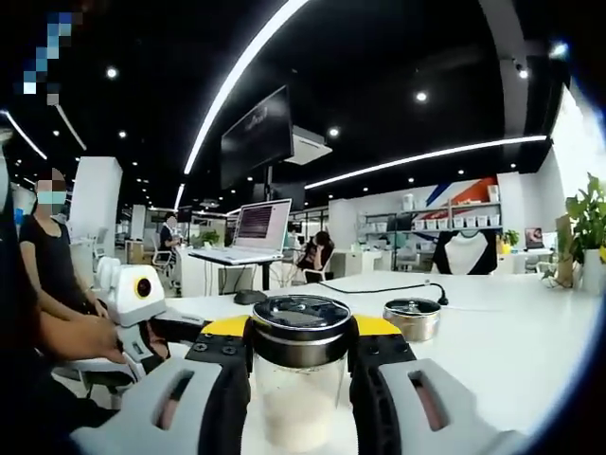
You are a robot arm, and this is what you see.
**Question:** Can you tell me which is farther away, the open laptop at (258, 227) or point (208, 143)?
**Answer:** point (208, 143)

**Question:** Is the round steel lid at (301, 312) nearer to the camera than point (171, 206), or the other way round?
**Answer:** the round steel lid at (301, 312)

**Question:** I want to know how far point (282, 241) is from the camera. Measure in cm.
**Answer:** roughly 79.5 cm

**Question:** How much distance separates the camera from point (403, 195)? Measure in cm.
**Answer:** roughly 492.8 cm

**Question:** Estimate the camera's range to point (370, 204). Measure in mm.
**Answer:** roughly 5403 mm

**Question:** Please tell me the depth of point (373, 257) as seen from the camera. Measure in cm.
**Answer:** roughly 359.2 cm

